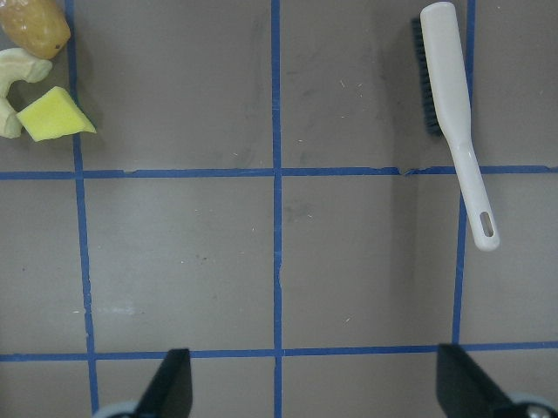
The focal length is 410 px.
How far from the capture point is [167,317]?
52.6 cm

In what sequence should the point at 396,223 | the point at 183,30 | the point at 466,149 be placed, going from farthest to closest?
the point at 396,223, the point at 183,30, the point at 466,149

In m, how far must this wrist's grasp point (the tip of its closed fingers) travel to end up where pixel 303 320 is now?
0.381

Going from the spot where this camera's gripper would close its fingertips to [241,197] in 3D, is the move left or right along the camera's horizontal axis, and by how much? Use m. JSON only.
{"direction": "left", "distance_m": 0.061}

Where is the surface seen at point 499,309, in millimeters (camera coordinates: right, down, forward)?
(291, 132, 537)

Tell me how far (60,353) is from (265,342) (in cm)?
26.9

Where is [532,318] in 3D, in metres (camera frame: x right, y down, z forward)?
(0.338, 0.145, 0.540)

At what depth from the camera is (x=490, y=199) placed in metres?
0.516

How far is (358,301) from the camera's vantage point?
1.738 ft

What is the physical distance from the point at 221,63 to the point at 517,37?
14.14 inches

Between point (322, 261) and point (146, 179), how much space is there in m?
0.244

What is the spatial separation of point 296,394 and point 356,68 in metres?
0.430

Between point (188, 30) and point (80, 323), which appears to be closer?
point (188, 30)

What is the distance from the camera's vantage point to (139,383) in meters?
0.538

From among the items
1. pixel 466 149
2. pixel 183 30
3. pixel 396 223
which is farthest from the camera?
pixel 396 223

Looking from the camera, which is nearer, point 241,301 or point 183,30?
point 183,30

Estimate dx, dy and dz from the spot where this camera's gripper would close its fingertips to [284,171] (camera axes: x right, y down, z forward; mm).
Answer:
(-7, -107, 344)

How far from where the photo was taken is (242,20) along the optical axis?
18.84 inches

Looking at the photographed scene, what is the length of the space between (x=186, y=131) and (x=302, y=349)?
1.045 ft

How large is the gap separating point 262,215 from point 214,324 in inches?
6.18

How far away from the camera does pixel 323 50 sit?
486 mm

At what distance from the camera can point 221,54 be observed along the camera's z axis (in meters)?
0.483

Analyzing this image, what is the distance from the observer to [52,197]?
1.645ft

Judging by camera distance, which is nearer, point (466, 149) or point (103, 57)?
point (466, 149)

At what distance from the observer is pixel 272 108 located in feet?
1.619

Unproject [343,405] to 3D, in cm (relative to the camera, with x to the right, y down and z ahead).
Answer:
(8.7, 26.6, 55.0)

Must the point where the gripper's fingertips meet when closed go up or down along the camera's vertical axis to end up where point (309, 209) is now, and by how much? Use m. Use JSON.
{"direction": "up", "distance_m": 0.059}
